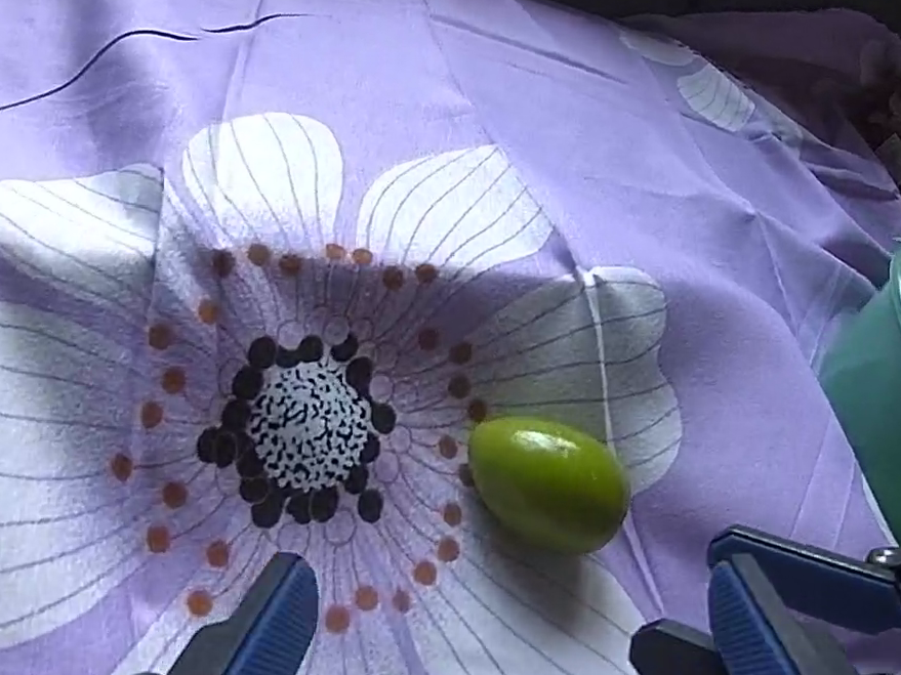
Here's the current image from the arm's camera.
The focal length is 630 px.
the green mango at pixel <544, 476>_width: 3 cm
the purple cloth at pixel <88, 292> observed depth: 12 cm
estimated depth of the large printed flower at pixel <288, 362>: 14 cm
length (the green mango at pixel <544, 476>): 4 cm
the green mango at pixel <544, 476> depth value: 15 cm
